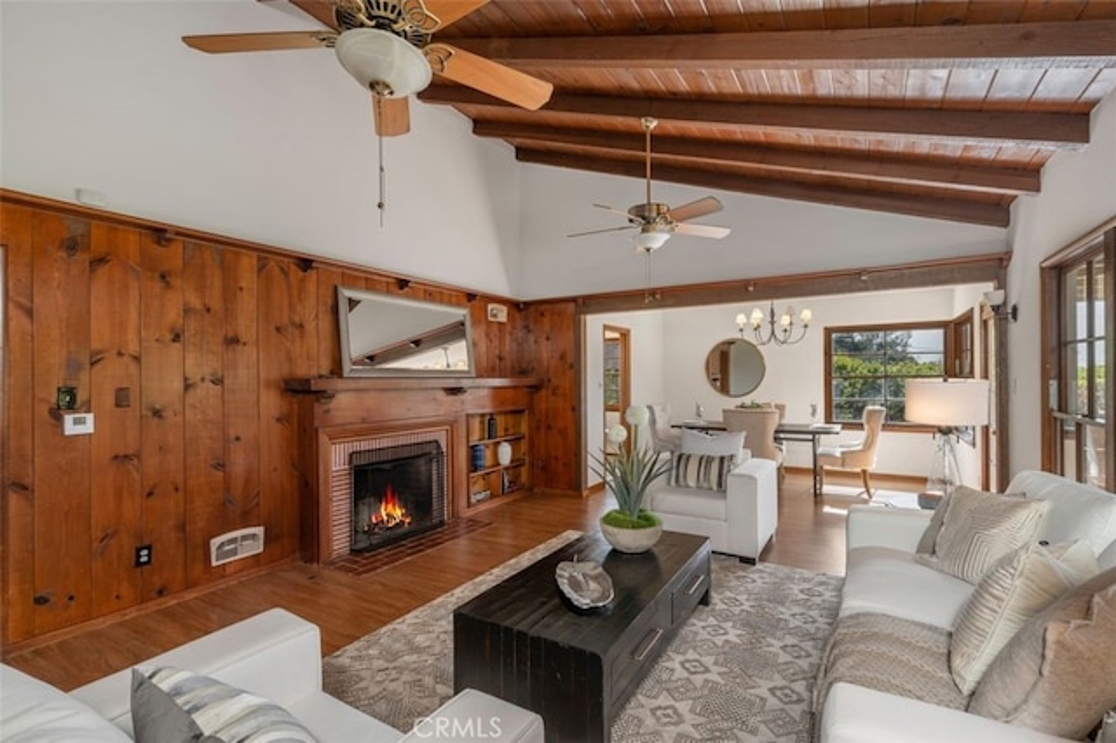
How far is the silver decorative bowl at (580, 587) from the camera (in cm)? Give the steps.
Edge pixels: (556, 584), (613, 584)
Physical span ≈ 23.4 cm
Span in the image = 613 − 556 = 57 px
Focal length ≈ 510 px
Depth = focal length × physical span / span in the image = 510 × 23.4 / 57 = 209.4 cm
